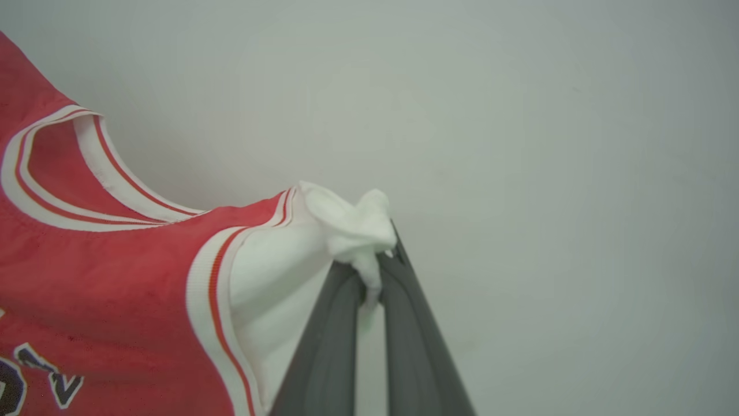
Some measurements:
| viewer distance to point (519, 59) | 26.2 centimetres |
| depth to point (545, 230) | 30.4 centimetres |
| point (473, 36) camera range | 26.2 centimetres |
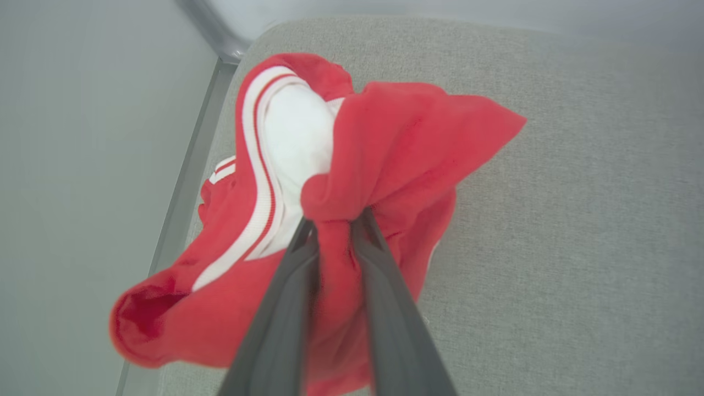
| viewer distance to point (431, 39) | 27.0 centimetres |
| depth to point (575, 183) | 21.4 centimetres |
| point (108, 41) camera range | 35.5 centimetres |
